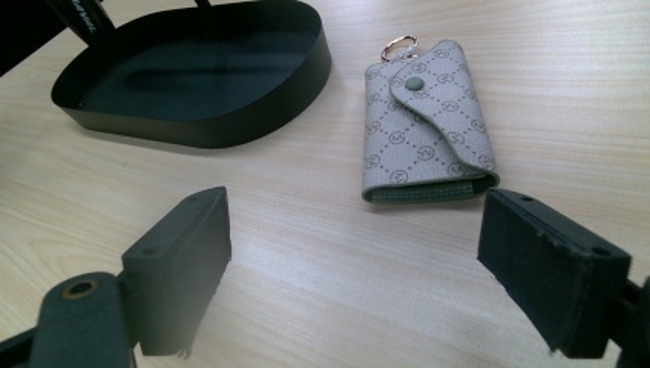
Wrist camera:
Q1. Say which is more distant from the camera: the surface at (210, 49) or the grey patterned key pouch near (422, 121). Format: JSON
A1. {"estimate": "surface at (210, 49)"}

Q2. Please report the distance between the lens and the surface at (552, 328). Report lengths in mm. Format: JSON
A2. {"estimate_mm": 71}

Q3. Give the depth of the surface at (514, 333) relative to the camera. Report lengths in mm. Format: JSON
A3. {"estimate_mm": 130}

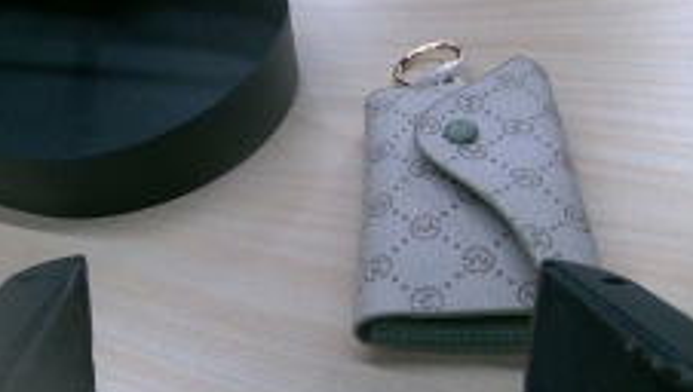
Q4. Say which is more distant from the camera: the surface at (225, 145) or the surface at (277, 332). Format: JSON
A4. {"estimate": "surface at (225, 145)"}

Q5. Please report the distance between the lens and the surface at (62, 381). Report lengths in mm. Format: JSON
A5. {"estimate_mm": 81}

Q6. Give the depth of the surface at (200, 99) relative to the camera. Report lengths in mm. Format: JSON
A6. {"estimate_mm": 288}

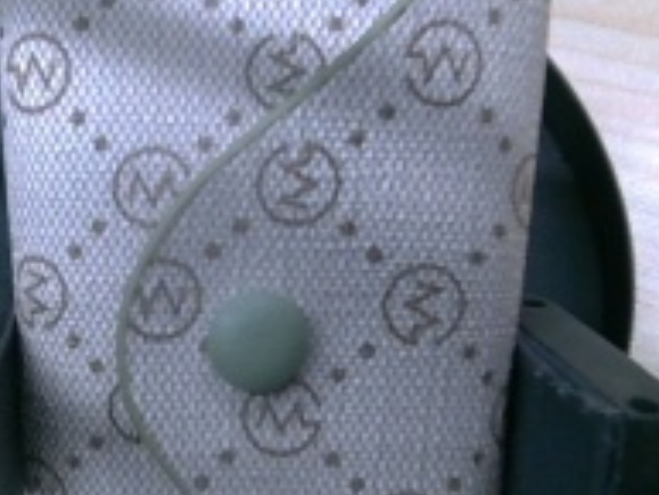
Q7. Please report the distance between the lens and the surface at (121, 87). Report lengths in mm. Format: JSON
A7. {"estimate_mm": 71}

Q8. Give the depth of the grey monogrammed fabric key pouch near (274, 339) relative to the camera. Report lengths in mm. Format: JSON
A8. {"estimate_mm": 74}

